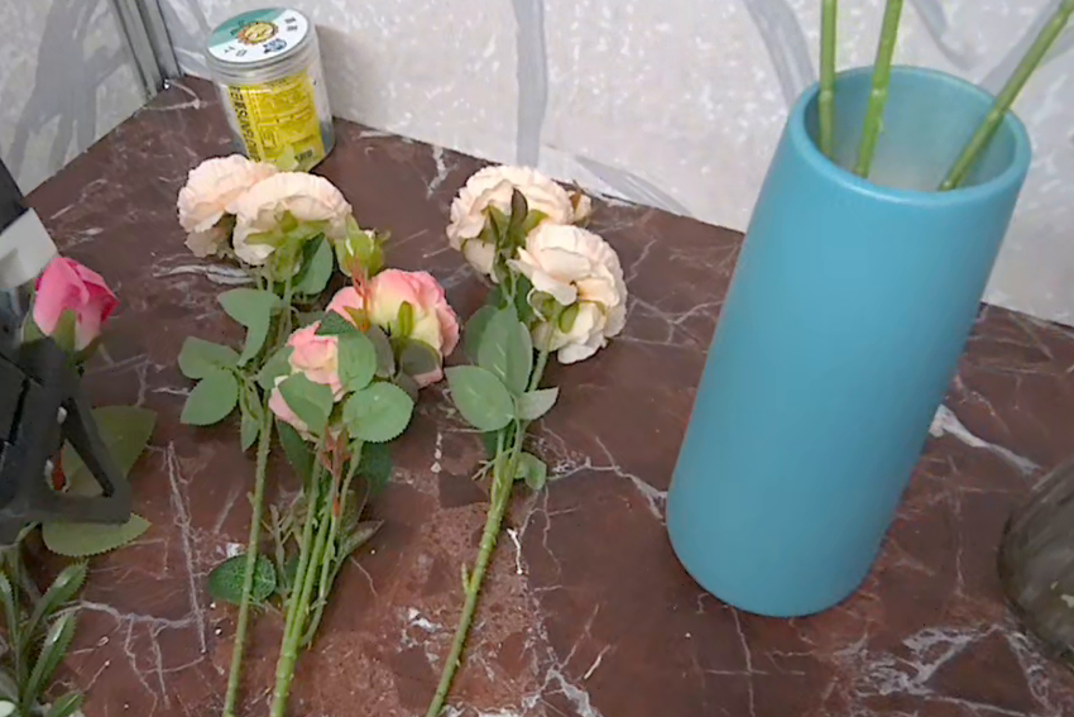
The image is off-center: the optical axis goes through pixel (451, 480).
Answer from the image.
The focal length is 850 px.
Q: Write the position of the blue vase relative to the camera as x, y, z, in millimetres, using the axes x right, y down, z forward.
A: [135, -66, 269]
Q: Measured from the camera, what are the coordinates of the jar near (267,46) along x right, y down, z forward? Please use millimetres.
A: [-124, -299, 621]
